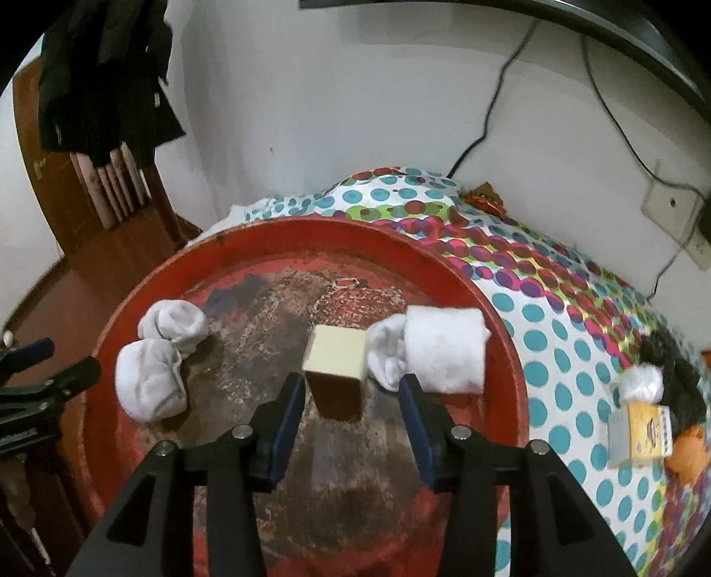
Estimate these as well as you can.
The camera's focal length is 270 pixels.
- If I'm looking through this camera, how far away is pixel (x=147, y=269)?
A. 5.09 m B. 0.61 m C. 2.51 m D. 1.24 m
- D
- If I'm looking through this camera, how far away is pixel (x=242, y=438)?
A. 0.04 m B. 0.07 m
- B
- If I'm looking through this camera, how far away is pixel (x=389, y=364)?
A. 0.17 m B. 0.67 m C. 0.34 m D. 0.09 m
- A
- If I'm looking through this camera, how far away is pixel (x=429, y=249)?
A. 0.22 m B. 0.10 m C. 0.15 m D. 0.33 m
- A
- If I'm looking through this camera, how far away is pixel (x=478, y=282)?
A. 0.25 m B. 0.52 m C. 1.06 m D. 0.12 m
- A
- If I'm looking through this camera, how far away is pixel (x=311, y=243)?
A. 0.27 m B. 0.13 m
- A
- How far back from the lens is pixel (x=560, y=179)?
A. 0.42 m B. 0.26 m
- B
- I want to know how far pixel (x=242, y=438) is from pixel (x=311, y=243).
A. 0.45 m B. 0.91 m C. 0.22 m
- C
